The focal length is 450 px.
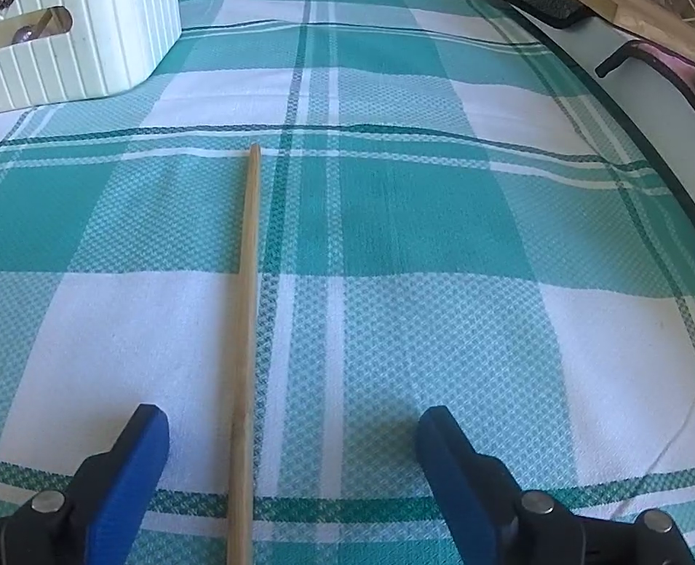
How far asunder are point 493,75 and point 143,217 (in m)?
0.250

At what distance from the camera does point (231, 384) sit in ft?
0.411

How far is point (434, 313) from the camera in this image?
14.8 cm

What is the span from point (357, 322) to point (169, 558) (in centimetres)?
9.1

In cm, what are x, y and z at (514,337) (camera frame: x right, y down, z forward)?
(5.7, 1.8, 14.5)

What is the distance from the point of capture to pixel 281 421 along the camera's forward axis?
120 millimetres

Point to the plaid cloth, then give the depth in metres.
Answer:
(442, 225), 0.176 metres

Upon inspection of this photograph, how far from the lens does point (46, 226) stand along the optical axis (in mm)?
158

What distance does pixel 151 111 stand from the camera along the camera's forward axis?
219mm

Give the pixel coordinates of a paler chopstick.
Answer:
[245,341]

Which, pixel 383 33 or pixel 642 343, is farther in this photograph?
pixel 383 33

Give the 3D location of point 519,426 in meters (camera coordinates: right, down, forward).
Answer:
(0.053, 0.043, 0.124)

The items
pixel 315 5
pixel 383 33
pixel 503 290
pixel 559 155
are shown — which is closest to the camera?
pixel 503 290

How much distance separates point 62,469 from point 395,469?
0.310 feet

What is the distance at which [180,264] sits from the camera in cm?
15.1

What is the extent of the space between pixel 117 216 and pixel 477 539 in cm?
17.0

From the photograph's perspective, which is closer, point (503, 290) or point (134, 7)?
point (503, 290)

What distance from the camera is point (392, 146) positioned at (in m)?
0.209

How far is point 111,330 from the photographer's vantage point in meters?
0.132
